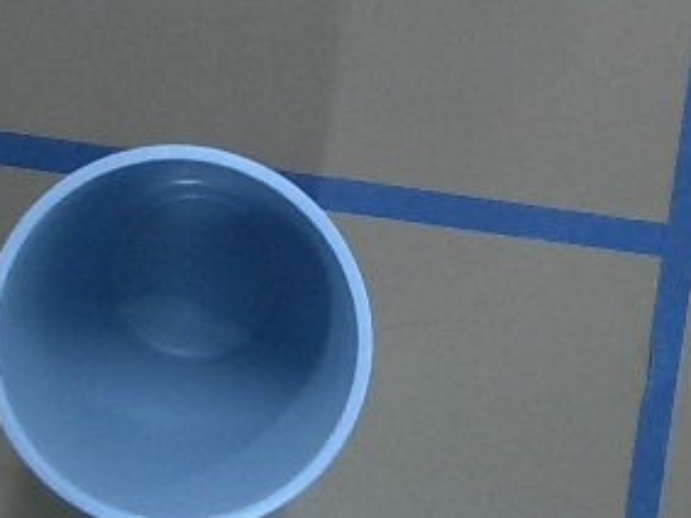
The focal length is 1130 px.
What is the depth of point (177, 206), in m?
0.33
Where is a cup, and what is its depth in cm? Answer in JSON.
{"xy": [179, 311], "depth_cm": 33.4}
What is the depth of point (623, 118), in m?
0.34
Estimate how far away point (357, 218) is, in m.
0.34
